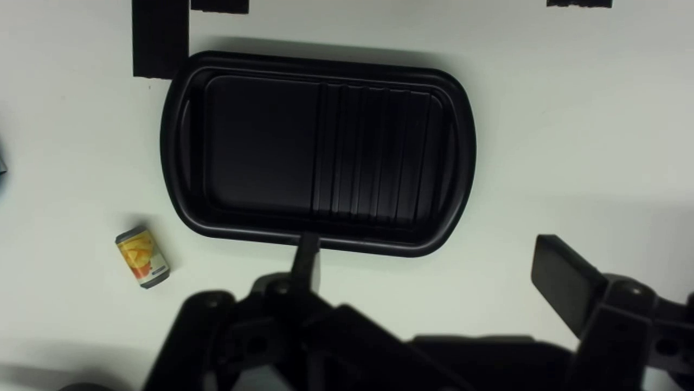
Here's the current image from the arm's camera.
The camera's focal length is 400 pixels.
[request] What's the z-distance of the small can seen at (143, 257) from the camera? Use inches. Just the number.
[reply] 13.9
[request] How far from the camera would you say the black ridged tray seen at (320, 151) is? Use inches. Just the number.
[reply] 13.3
[request] Pixel (179, 259) — depth? Use inches. Just the number.
[reply] 14.8
[request] please estimate depth for pixel (557, 69)
Use inches. Just the number.
[reply] 12.6
[request] closest to cam between pixel (371, 279) and pixel (218, 363)?
[reply] pixel (218, 363)
[request] Compute the depth of pixel (558, 121) in camera coordinates. Use inches. Just the number.
[reply] 12.9
[request] Along the viewing direction, how far away is pixel (141, 206)? Use inches. Just the number.
[reply] 14.4
